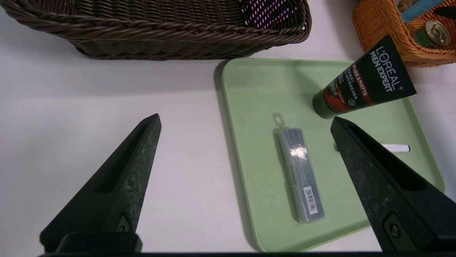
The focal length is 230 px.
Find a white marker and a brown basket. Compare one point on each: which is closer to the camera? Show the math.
White marker: at (399, 147), depth ≈ 38.7 cm
Brown basket: at (151, 29), depth ≈ 20.2 cm
Comparison: 20.2 < 38.7
Closer to the camera: brown basket
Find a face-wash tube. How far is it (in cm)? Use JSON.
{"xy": [374, 82], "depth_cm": 28.4}
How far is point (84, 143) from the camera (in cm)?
24.5
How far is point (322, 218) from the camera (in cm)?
29.5
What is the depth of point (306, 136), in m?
0.345
